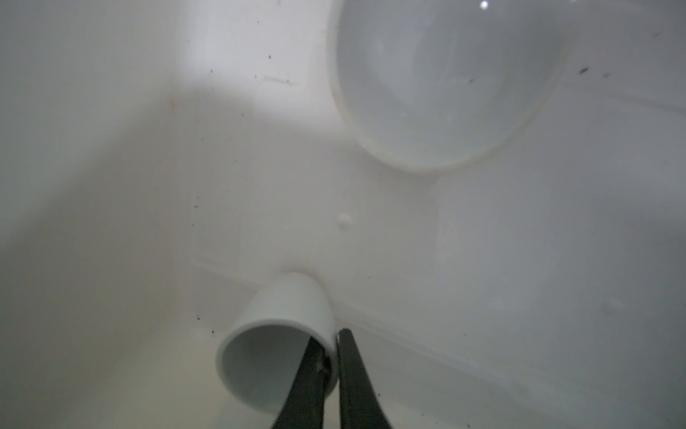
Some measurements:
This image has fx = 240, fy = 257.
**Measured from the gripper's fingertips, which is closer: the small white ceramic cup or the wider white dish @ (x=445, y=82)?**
the small white ceramic cup

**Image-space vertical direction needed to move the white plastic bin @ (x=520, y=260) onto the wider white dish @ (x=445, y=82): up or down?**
up

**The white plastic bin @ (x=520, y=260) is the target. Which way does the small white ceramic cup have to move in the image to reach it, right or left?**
right

